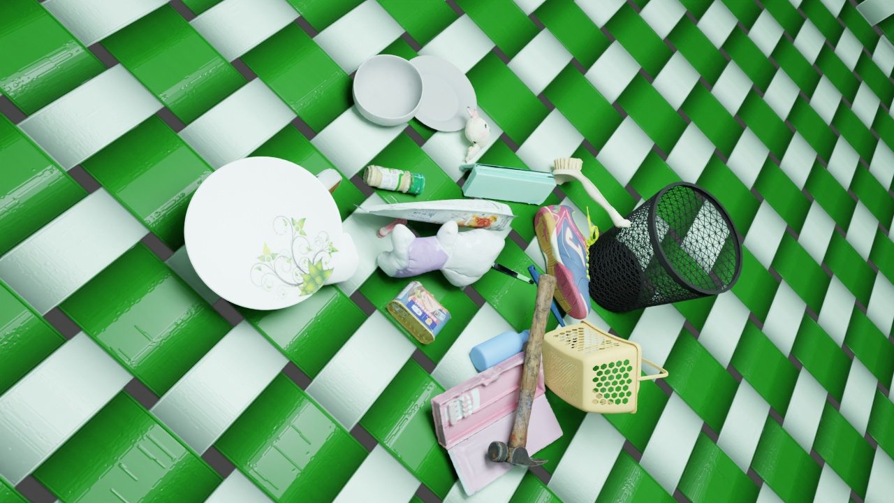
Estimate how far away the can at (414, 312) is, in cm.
110.5
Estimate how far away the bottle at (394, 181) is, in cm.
117.6
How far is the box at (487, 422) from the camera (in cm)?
111.2
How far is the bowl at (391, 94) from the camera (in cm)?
120.9
